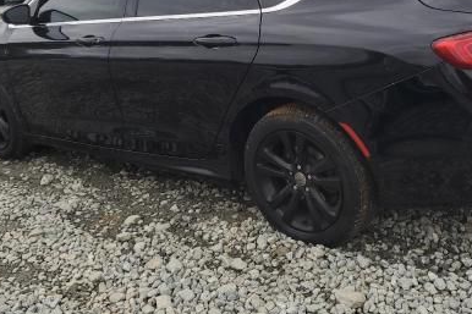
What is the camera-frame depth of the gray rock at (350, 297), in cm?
258.8
